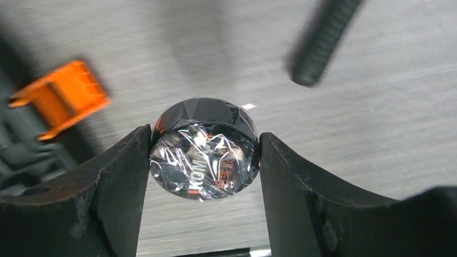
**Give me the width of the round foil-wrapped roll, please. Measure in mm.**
about 47 millimeters

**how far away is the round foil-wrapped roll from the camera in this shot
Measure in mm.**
about 135 millimeters

